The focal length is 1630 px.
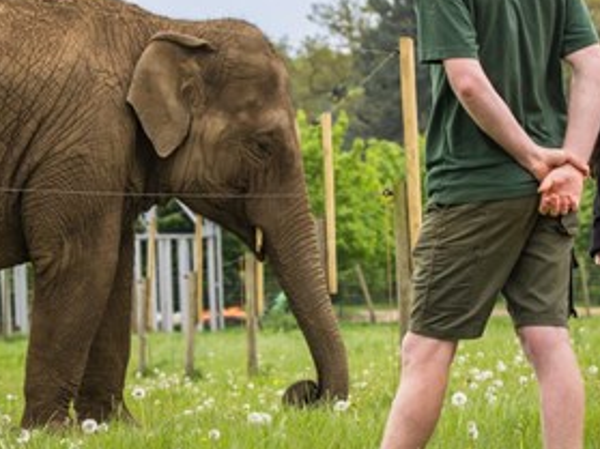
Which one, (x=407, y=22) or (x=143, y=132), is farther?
(x=407, y=22)

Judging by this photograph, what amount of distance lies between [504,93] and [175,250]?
131ft

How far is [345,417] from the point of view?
7279mm

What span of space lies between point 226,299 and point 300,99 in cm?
2166

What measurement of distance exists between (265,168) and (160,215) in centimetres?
3107

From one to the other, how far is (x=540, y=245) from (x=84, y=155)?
4.88 m

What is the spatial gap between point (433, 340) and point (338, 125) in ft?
107

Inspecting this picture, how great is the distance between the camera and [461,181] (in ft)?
17.3

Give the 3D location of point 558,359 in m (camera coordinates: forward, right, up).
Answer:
(5.24, 0.83, -0.44)

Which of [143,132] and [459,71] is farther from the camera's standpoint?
[143,132]

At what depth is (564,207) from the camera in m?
5.18

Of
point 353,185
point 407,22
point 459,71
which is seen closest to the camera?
point 459,71

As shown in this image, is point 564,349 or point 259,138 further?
point 259,138

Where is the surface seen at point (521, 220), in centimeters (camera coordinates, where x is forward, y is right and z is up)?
(524, 72, 1)

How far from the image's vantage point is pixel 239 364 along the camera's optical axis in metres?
20.2

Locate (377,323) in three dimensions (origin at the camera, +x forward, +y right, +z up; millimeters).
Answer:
(33749, 1606, -2048)

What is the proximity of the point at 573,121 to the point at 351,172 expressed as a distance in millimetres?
31264

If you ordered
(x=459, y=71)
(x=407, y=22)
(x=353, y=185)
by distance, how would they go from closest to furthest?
(x=459, y=71) < (x=353, y=185) < (x=407, y=22)

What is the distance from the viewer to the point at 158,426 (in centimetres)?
749

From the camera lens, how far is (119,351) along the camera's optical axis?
10.5 metres

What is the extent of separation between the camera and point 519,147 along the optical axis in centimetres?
515

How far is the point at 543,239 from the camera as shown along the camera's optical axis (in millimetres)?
5302

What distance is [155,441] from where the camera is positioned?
6292mm
